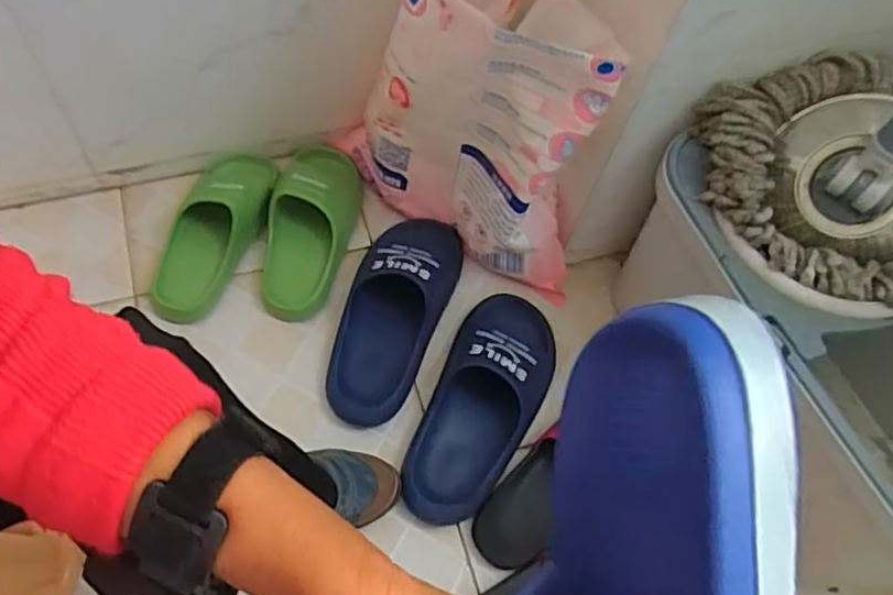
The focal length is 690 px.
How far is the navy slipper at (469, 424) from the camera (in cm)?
75.6
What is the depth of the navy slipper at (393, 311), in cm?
81.3
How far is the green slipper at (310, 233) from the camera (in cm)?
85.0
